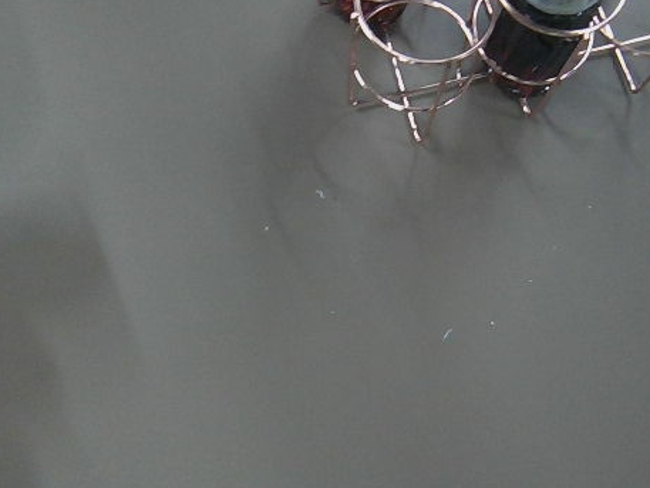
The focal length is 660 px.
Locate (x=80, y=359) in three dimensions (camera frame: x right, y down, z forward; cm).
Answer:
(-16.0, 7.6, 44.6)

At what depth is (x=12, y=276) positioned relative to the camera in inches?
18.14

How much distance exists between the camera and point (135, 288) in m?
0.458

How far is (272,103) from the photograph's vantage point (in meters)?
0.490

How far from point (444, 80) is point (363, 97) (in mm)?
61

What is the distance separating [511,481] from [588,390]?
3.20 inches

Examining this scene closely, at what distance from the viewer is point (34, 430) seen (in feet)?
1.429

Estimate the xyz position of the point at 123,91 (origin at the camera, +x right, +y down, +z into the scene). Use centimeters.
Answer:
(-14.5, -11.0, 49.3)

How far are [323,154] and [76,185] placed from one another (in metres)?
0.174

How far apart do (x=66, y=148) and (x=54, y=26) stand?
98 mm

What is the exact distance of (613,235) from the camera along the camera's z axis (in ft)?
1.524

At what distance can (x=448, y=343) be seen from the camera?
0.446 m

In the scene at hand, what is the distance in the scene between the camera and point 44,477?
42.8cm

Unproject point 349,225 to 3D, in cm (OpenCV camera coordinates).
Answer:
(1.7, -1.3, 46.7)

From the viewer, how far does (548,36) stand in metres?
0.433

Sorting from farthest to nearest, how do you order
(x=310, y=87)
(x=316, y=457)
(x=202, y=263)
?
(x=310, y=87), (x=202, y=263), (x=316, y=457)

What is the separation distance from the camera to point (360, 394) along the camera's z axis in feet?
1.438

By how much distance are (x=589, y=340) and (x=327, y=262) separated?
190 mm

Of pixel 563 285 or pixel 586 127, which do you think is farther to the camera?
pixel 586 127

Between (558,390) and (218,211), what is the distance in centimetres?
26.5

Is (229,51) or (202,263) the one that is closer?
(202,263)

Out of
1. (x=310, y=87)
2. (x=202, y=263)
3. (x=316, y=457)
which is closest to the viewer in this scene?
(x=316, y=457)

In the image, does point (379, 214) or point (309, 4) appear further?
point (309, 4)
